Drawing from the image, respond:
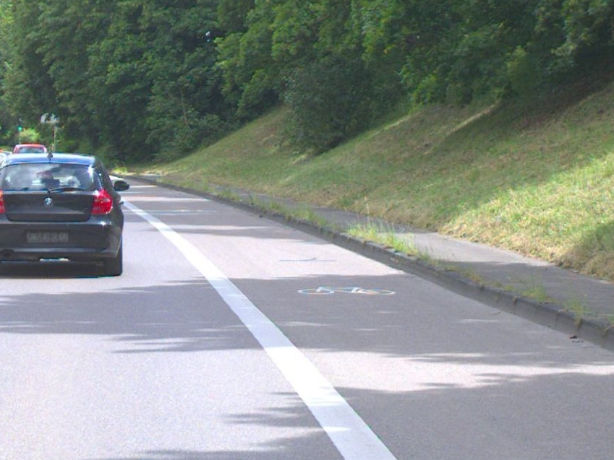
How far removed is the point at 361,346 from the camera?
18952mm

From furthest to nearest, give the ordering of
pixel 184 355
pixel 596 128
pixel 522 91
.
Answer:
pixel 522 91, pixel 596 128, pixel 184 355

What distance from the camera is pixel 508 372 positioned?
1675 cm

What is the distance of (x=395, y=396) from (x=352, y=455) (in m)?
2.85

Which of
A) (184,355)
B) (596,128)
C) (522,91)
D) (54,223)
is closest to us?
(184,355)

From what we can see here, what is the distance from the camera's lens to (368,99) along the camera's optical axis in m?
73.3

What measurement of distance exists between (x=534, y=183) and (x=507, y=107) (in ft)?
62.9

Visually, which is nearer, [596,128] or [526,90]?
[596,128]

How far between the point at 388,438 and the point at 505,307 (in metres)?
11.0

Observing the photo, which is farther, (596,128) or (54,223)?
(596,128)

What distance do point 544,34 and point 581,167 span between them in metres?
11.7

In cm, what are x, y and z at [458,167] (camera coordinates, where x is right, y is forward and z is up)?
(306, 5040, 125)

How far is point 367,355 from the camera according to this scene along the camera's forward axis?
1808cm

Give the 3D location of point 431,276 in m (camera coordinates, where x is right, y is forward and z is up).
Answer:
(1.45, 29.13, -0.54)

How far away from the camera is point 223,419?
13.9 meters

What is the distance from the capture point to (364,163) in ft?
210

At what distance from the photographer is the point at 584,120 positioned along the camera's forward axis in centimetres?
4833

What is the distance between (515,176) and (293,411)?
1171 inches

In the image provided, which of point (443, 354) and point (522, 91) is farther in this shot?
point (522, 91)

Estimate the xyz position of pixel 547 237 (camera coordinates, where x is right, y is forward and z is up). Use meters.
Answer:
(3.08, 32.06, -0.09)

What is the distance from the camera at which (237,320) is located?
71.8 feet

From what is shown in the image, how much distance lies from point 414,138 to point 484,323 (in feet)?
140

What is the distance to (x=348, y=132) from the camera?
2890 inches
